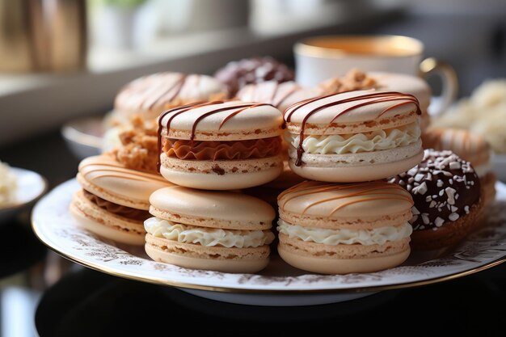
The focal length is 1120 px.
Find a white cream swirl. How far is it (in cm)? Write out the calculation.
Position in the image: (345, 233)
Opposite edges: (277, 229), (408, 235)
Size in pixels = √((408 - 277)² + (235 - 229)²) = 131 px
True size ≈ 4.8 cm
Distance from the camera = focal length × true size / size in pixels = 1120 × 4.8 / 131 = 41.0 cm
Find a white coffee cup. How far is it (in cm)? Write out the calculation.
Position in the image: (370, 60)
Opposite edges: (294, 50), (454, 73)
Size in pixels = √((454 - 294)² + (73 - 50)²) = 162 px
True size ≈ 8.6 cm
Distance from the camera = focal length × true size / size in pixels = 1120 × 8.6 / 162 = 59.5 cm
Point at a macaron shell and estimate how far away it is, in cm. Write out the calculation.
Position in the image: (343, 263)
Opposite edges: (280, 255), (405, 259)
Size in pixels = √((405 - 280)² + (259 - 255)²) = 125 px
True size ≈ 4.6 cm
Distance from the camera = focal length × true size / size in pixels = 1120 × 4.6 / 125 = 41.2 cm
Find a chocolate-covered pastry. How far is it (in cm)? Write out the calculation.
Position in the image: (441, 199)
Opposite edges: (440, 247), (443, 151)
Size in pixels = √((443 - 440)² + (247 - 151)²) = 96 px
True size ≈ 3.9 cm
Distance from the camera = focal length × true size / size in pixels = 1120 × 3.9 / 96 = 45.5 cm
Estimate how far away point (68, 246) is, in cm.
43.3
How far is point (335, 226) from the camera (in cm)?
41.0
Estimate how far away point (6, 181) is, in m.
0.502
